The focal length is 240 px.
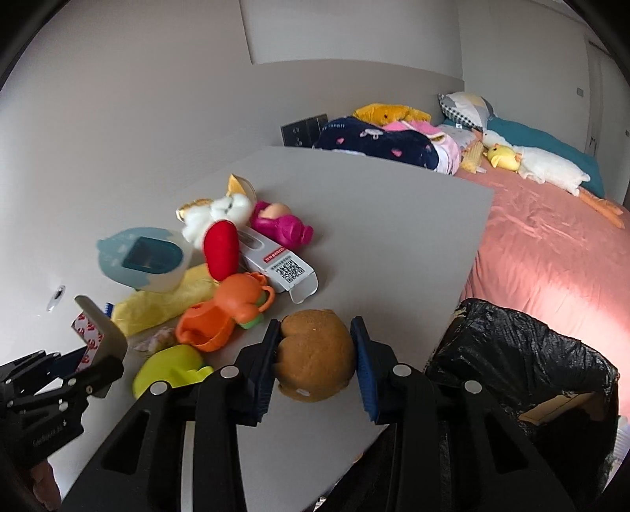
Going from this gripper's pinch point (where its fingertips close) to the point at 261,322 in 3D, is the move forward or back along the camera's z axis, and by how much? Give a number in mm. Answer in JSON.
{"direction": "forward", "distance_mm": 38}

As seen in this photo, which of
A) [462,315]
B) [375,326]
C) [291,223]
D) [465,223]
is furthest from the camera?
[462,315]

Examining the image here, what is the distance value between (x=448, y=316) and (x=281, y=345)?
0.387 ft

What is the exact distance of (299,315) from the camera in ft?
0.353

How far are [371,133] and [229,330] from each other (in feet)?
1.650

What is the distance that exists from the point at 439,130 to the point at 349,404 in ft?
2.804

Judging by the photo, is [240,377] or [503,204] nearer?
[240,377]

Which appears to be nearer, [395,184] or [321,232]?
[321,232]

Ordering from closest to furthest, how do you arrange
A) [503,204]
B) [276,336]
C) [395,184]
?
[276,336] < [395,184] < [503,204]

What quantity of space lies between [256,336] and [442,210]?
0.227m

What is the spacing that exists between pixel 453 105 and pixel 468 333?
1.633m

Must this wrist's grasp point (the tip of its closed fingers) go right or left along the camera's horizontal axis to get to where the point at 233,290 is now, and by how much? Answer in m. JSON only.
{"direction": "left", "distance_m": 0.057}

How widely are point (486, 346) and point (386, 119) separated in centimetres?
63.4

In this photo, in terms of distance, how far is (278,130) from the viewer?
1.713 ft

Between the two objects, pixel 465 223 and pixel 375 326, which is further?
pixel 465 223

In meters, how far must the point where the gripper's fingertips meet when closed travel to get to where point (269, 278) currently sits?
0.061

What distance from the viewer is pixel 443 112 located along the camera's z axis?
4.213 feet

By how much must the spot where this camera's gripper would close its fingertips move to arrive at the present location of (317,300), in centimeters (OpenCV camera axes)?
(-0.1, -1.1, 4.7)

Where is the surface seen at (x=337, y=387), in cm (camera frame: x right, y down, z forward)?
(0.8, 5.0, 9.1)

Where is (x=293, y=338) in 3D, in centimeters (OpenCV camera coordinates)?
(-1.0, 3.0, 9.8)

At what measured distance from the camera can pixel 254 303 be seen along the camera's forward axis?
0.490ft

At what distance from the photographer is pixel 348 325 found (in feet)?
0.512

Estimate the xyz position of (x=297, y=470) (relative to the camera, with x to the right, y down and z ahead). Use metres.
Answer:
(-0.010, 0.107, 0.093)

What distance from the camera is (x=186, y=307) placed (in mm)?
174

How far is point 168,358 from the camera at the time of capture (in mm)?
120

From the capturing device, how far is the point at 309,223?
24.9 cm

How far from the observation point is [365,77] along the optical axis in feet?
2.119
